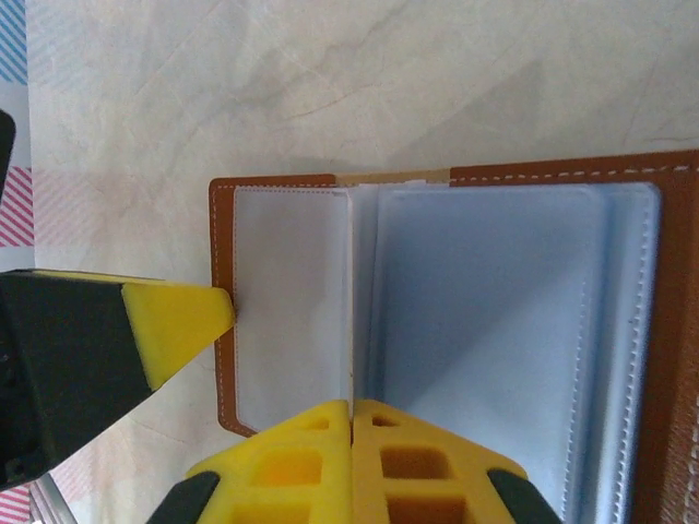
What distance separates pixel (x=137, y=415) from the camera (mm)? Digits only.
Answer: 277
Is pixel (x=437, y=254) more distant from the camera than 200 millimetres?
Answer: nope
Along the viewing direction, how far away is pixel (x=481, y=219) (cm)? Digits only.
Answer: 10.1
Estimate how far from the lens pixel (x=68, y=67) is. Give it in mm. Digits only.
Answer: 325
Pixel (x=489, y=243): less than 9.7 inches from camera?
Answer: yep
